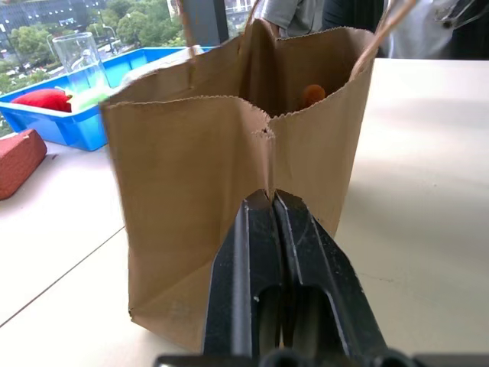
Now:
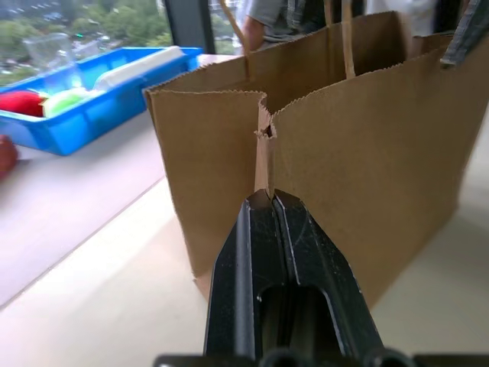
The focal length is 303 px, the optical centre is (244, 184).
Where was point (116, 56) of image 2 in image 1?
[136, 56]
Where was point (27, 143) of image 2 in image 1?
[54, 138]
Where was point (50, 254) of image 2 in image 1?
[85, 245]
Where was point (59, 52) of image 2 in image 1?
[84, 51]
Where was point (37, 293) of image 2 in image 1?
[75, 281]
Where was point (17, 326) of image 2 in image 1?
[60, 313]
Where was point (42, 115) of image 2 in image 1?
[70, 110]
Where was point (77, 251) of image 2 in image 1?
[112, 242]
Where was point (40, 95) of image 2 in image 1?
[66, 93]
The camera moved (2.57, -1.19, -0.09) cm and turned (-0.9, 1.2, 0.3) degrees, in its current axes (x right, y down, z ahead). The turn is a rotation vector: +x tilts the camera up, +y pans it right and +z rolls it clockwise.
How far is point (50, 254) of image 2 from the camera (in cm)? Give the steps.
Match in image 1: (85, 245)
Lens distortion: small
Without the rotation = (85, 245) rotated by (0.9, -1.2, -0.3) degrees = (78, 242)
Disparity in x = 78 − 50 = 28 px
Pixels from centre = 78 − 244 = -166 px
Depth = (focal length × move right − pixels from centre × move ahead) ÷ disparity = (303 × 2.57 − (-166) × (-0.09)) ÷ 28 = (778.71 − 14.94) ÷ 28 = 763.77 ÷ 28 = 27.3 cm
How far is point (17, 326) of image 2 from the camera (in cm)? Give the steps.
Match in image 1: (60, 313)
Lens distortion: small
Without the rotation = (60, 313) rotated by (0.9, -1.2, -0.3) degrees = (53, 310)
Disparity in x = 53 − 17 = 36 px
Pixels from centre = 53 − 244 = -191 px
Depth = (focal length × move right − pixels from centre × move ahead) ÷ disparity = (303 × 2.57 − (-191) × (-0.09)) ÷ 36 = (778.71 − 17.19) ÷ 36 = 761.52 ÷ 36 = 21.2 cm
